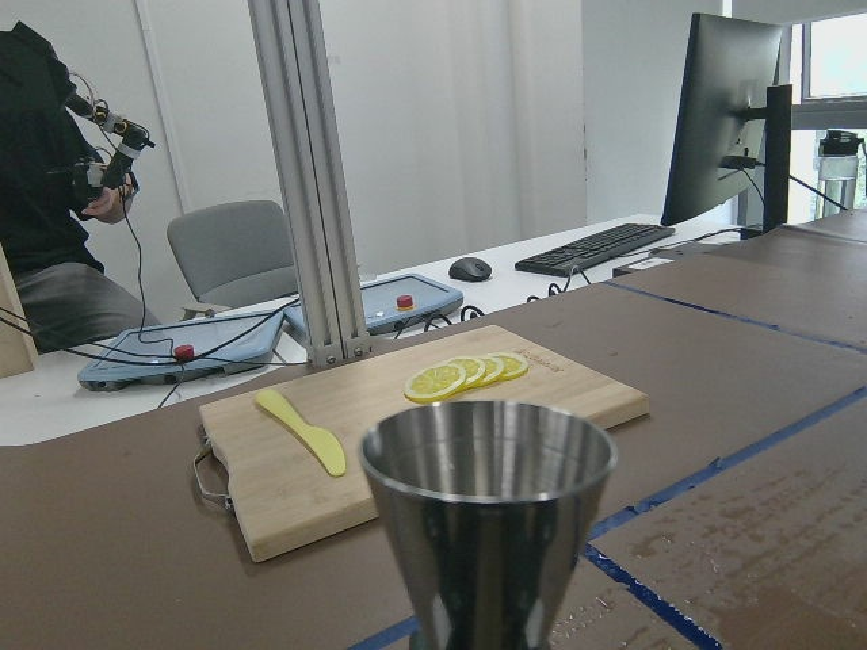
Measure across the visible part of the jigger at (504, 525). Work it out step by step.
Real size ≈ 3.5 cm
Endpoints: (385, 525), (588, 525)
Size in pixels = 588 - 385 = 203 px
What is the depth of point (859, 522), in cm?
37.5
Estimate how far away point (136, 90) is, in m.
2.218
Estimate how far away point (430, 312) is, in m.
1.117
